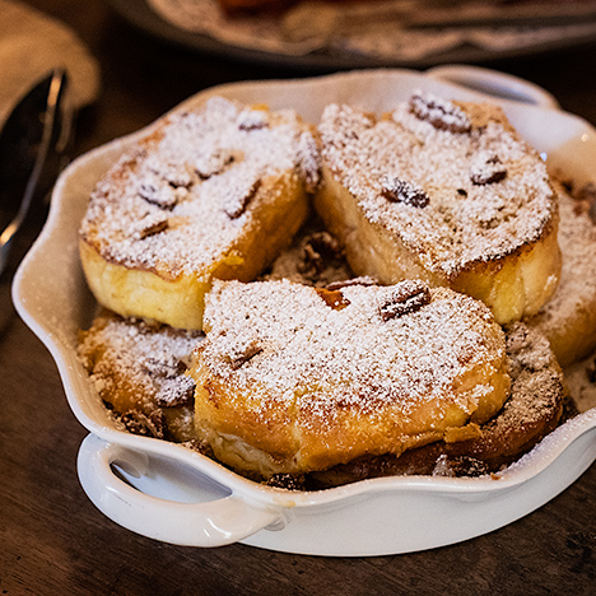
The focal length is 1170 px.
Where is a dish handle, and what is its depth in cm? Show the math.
Pixel: (164, 511)
Edges: (78, 473), (282, 526)
Size in the image = √((282 − 78)² + (526 − 473)²) = 211 px
Actual size ≈ 7.3 cm
Distance from the camera = focal length × actual size / size in the image = 1170 × 7.3 / 211 = 40.5 cm
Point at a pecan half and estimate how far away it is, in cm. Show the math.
Pixel: (439, 112)
Edges: (410, 99), (470, 127)
Size in the image = √((470 − 410)² + (127 − 99)²) = 66 px
Actual size ≈ 3.0 cm
Distance from the camera = focal length × actual size / size in the image = 1170 × 3.0 / 66 = 53.2 cm
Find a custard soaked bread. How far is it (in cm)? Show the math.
Pixel: (343, 372)
Edges: (195, 382), (506, 359)
Size in the image = √((506 − 195)² + (382 − 359)²) = 312 px
Actual size ≈ 11.4 cm
Distance from the camera = focal length × actual size / size in the image = 1170 × 11.4 / 312 = 42.8 cm
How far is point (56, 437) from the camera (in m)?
0.508
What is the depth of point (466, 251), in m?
0.462
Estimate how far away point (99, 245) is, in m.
0.491
